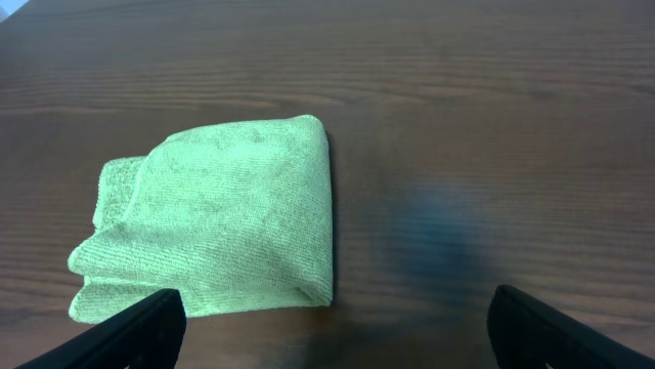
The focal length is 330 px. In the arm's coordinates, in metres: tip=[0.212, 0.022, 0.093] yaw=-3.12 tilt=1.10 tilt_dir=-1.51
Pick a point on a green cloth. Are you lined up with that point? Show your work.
Green cloth: at (212, 216)
Where the gripper would land, going straight down: (345, 361)
Offset right in the image: about -0.074 m
Offset up in the image: about 0.070 m
Image right, in the arm's axes = (cos(yaw), sin(yaw)) = (cos(-3.12), sin(-3.12)) = (-1.000, -0.022)
Image up, in the arm's axes = (-sin(yaw), cos(yaw)) = (0.022, -1.000)
Move = offset right * image right + offset up * image up = -0.074 * (-1.000, -0.022) + 0.070 * (0.022, -1.000) = (0.076, -0.068) m
Target = tip + move = (0.212, 0.022) + (0.076, -0.068) = (0.288, -0.046) m
Distance to move = sqrt(0.076^2 + (-0.068)^2) = 0.102 m
Lined up (within 0.02 m)? 0.102 >= 0.02, so no
